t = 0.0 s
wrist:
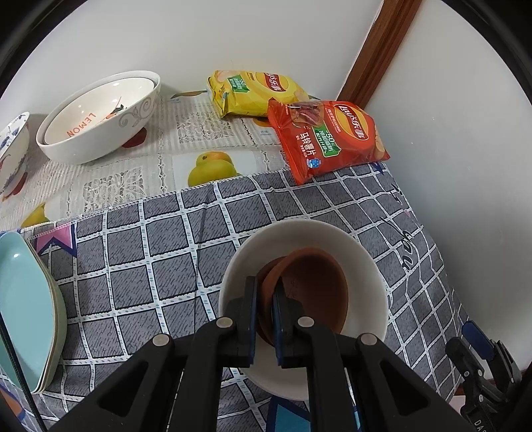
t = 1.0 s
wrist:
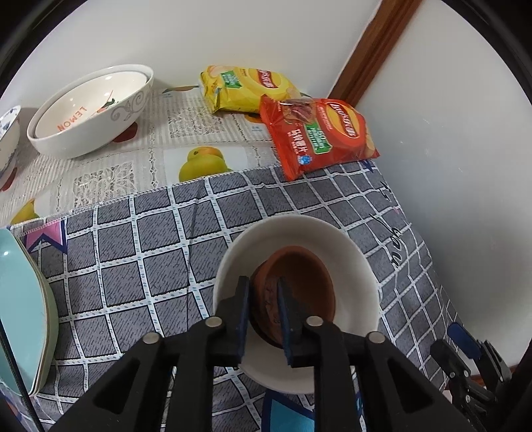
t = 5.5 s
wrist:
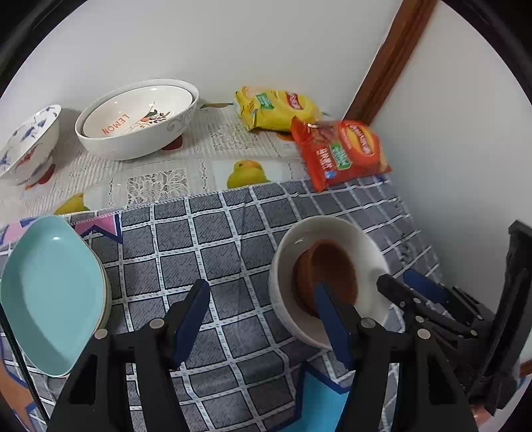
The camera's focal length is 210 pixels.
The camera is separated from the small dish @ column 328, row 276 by 18.0 cm.
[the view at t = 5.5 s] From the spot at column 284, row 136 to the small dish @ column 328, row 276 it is 26.9 cm.
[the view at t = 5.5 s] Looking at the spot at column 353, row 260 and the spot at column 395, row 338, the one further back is the spot at column 353, row 260.
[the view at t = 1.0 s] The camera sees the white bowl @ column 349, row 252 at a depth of 15.3 cm.
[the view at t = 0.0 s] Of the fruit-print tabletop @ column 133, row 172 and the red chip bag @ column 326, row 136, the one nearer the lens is the fruit-print tabletop.
